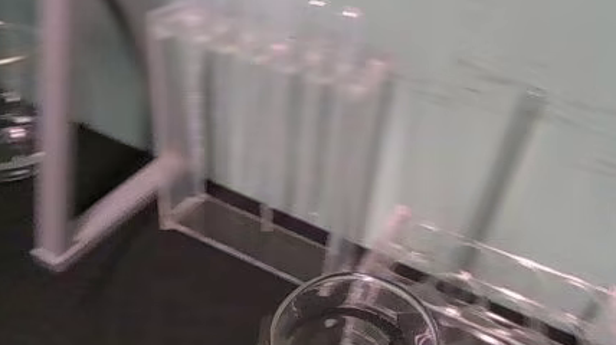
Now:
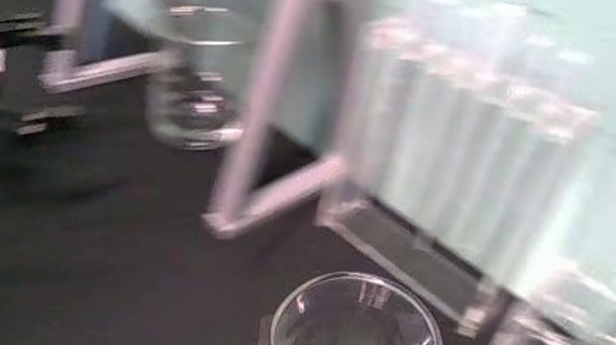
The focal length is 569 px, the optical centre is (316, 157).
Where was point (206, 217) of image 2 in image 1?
[34, 253]
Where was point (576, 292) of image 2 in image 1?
[417, 235]
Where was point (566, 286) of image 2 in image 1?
[407, 231]
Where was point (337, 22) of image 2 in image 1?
[122, 16]
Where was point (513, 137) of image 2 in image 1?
[322, 101]
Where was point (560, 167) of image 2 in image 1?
[373, 121]
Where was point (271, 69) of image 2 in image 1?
[55, 82]
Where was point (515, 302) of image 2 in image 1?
[365, 256]
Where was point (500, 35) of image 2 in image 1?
[279, 2]
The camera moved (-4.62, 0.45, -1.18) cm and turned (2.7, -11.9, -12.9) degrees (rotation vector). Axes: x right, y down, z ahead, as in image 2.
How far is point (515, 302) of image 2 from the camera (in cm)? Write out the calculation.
Match in image 1: (365, 256)
Lens distortion: small
With the camera's turn undone = (365, 256) rotated by (-2.7, 11.9, 12.9) degrees = (460, 310)
Parallax in x = 460 - 515 = -55 px
Pixels from centre = 460 - 316 = 144 px
Depth = (focal length * move right - pixels from centre * move ahead) / parallax = (569 * (-4.62) - 144 * (-1.18)) / (-55) = (-2628.78 - (-169.92)) / (-55) = -2458.86 / (-55) = 44.7 cm
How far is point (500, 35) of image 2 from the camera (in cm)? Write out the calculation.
Match in image 1: (279, 2)
Lens distortion: small
With the camera's turn undone = (279, 2) rotated by (-2.7, 11.9, 12.9) degrees = (429, 37)
Parallax in x = 429 - 500 = -71 px
Pixels from centre = 429 - 316 = 113 px
Depth = (focal length * move right - pixels from centre * move ahead) / parallax = (569 * (-4.62) - 113 * (-1.18)) / (-71) = (-2628.78 - (-133.34)) / (-71) = -2495.44 / (-71) = 35.1 cm
